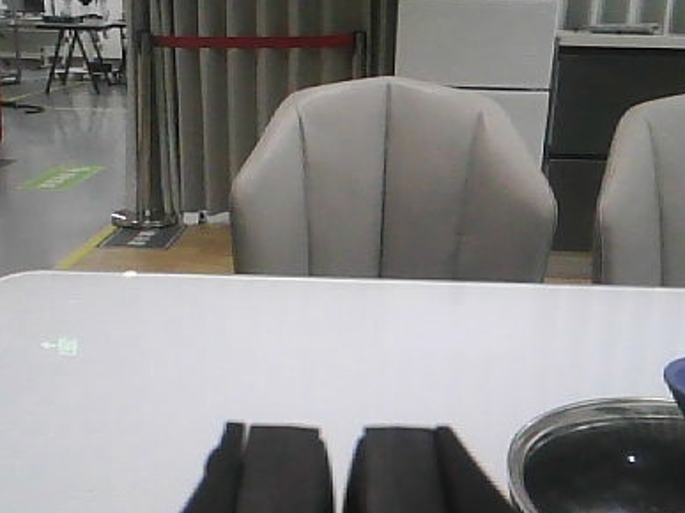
The actual distance between point 457,313 and point 91,282 is close to 0.36 m.
The estimated distance from point 317,197 to point 528,388 is 0.73 m.
Measured from the camera, point 91,282 is 0.86 m away.
From where the picture was taken, point 627,149 is about 1.29 m away.
Looking at point 317,197 and point 528,388, the one further back is point 317,197.
In the real scene, point 308,195 and point 673,276 are separated by 0.57 m, point to point.
From the lens, point 308,195 is about 1.33 m away.
In terms of distance to the camera, between point 673,276 and point 457,313 the larger belongs to point 673,276.
